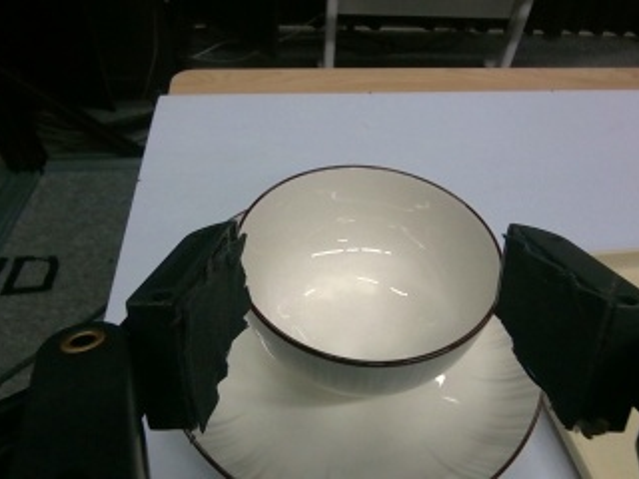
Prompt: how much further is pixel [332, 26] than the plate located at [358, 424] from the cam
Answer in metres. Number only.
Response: 1.421

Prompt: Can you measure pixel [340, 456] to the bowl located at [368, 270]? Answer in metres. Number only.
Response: 0.097

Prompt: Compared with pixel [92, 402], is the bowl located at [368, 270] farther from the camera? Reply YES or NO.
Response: YES

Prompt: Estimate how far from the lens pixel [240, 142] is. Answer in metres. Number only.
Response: 0.357

